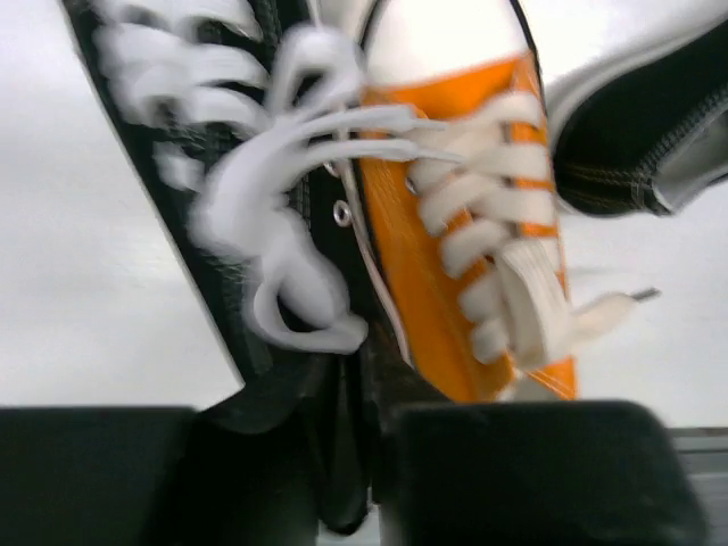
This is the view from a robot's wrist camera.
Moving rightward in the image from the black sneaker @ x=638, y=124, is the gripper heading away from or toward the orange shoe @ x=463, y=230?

away from

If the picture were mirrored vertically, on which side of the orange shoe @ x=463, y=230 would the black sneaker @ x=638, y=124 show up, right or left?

right

